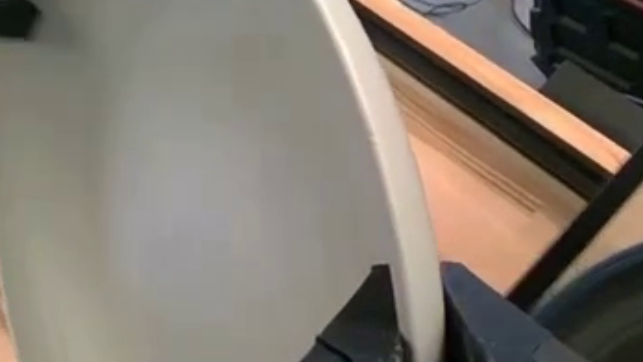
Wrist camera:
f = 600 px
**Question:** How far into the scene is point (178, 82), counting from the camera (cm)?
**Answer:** 16.2 cm

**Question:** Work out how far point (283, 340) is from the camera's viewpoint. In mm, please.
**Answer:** 141 mm

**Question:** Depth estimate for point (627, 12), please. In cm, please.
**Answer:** 94.5 cm

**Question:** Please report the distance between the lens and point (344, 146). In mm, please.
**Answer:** 112 mm

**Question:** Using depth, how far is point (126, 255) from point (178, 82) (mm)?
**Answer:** 62 mm

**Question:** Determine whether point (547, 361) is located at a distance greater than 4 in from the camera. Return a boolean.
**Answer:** false

